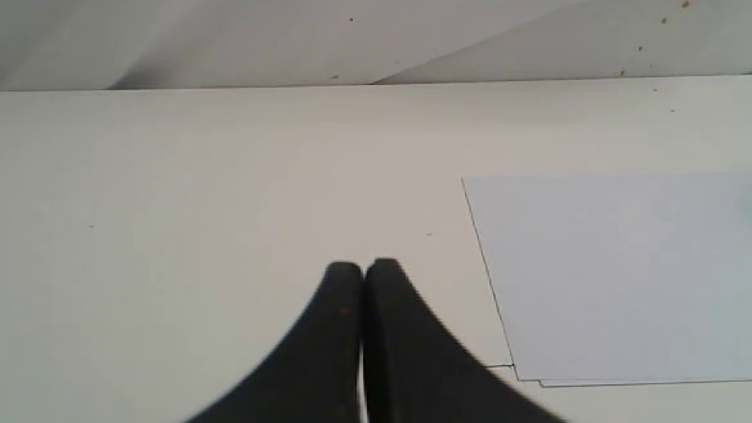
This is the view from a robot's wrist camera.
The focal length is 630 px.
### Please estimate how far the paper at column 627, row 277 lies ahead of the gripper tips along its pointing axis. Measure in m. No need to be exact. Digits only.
0.27

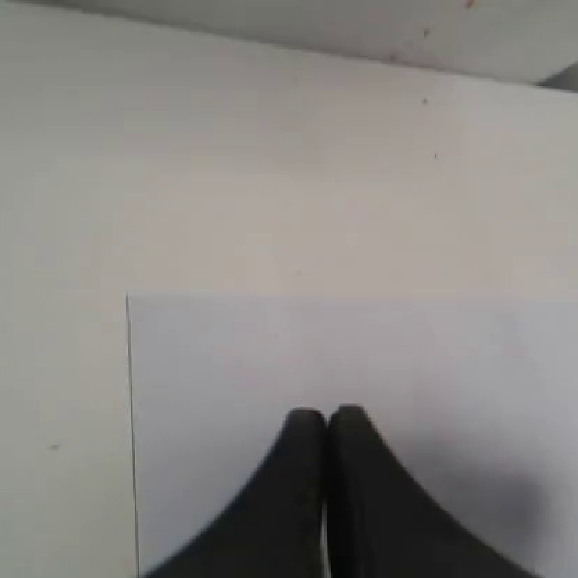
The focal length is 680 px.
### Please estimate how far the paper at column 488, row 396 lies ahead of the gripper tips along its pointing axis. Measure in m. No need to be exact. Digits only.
0.29

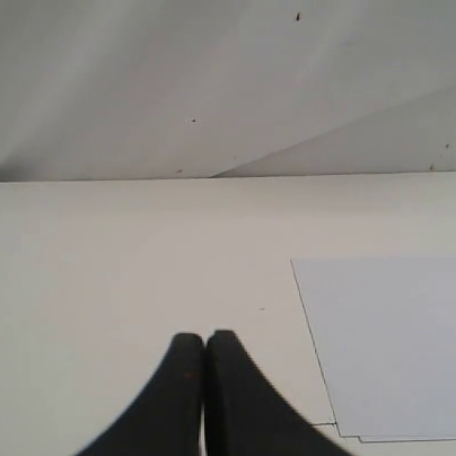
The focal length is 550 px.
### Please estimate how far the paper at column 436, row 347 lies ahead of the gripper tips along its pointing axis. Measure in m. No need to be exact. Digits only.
0.27

